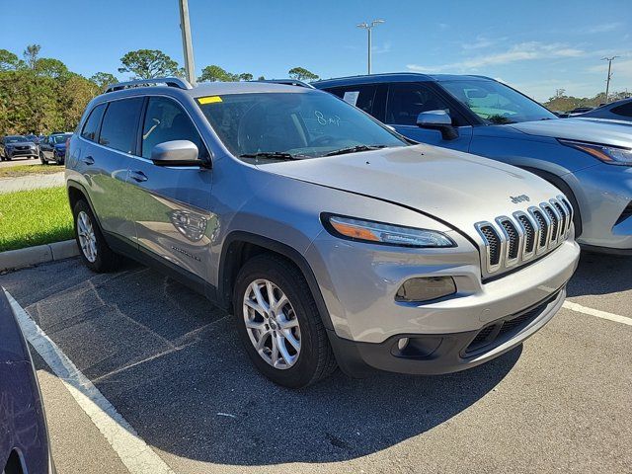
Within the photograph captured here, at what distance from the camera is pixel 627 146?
4.05m

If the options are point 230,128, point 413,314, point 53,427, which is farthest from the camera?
point 230,128

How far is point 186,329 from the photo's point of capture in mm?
3645

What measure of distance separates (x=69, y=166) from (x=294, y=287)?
3753 millimetres

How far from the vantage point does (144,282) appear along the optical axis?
4664mm

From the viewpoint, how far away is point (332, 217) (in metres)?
2.36

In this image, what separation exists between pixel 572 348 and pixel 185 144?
109 inches

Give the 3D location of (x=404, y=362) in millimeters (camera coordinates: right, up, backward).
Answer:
(416, -592, -2297)

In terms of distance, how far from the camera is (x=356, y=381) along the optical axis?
2877 mm

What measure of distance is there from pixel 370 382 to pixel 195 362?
115 cm

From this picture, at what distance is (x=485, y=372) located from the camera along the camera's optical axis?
2902 mm

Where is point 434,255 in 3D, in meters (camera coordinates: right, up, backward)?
(0.53, -0.08, -2.19)

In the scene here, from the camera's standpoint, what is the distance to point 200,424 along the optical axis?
256 centimetres

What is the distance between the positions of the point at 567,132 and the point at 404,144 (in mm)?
1738

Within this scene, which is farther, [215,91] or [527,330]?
[215,91]

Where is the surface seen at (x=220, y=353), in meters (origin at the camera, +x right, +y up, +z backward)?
(-0.64, -0.78, -3.27)

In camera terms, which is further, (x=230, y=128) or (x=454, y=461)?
(x=230, y=128)

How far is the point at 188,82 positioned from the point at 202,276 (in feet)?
5.15

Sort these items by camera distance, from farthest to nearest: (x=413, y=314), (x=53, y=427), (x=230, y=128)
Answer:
(x=230, y=128), (x=53, y=427), (x=413, y=314)

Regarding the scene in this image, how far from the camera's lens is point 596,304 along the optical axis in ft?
12.4

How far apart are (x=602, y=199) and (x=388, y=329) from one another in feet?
8.99

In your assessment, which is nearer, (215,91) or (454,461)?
(454,461)

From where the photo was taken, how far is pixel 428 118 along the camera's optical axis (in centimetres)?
464
